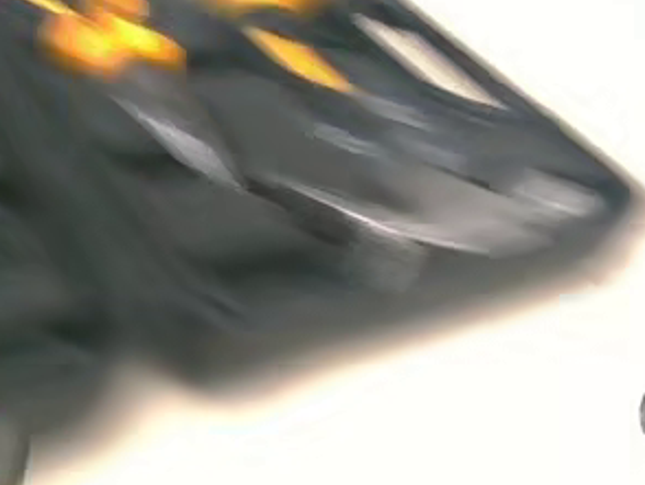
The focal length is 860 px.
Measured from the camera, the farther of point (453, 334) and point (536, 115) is point (536, 115).
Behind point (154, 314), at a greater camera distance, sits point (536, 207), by 91 mm.
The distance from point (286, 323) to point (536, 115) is 173 mm.
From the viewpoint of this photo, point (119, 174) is 236 mm away.
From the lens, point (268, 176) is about 260 mm away.
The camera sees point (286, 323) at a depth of 210 mm.
